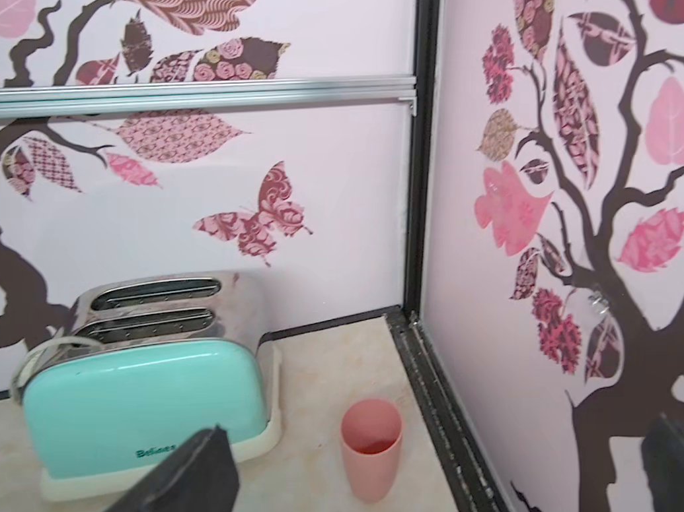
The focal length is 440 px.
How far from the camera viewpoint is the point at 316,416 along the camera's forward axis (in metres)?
0.73

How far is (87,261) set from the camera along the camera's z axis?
79.1cm

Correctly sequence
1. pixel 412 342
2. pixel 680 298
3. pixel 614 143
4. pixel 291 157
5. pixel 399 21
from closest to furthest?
pixel 680 298
pixel 614 143
pixel 399 21
pixel 291 157
pixel 412 342

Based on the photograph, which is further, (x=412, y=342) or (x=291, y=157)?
(x=412, y=342)

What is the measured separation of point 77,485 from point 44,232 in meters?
0.33

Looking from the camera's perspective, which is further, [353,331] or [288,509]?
[353,331]

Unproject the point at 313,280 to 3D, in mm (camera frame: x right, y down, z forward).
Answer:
(-45, 38, 888)

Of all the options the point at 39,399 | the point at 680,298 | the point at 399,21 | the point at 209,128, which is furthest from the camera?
the point at 209,128

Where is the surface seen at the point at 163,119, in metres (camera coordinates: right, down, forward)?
(-0.247, -0.189, 0.694)

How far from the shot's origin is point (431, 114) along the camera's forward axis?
707mm

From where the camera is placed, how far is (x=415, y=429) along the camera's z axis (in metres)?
0.69

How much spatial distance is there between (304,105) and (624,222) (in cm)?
52.4

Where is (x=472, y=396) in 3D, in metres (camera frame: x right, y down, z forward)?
(0.213, 0.209, 0.716)

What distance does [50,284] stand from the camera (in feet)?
2.62

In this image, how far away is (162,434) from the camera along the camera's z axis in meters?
0.63

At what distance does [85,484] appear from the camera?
25.82 inches

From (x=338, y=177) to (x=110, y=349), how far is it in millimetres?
390

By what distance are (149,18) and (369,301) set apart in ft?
1.90

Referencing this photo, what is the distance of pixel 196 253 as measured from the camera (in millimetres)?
820

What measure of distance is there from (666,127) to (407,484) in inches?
21.01

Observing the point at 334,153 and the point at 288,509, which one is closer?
the point at 288,509

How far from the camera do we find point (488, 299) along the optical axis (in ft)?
1.97

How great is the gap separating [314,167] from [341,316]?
30.7 cm
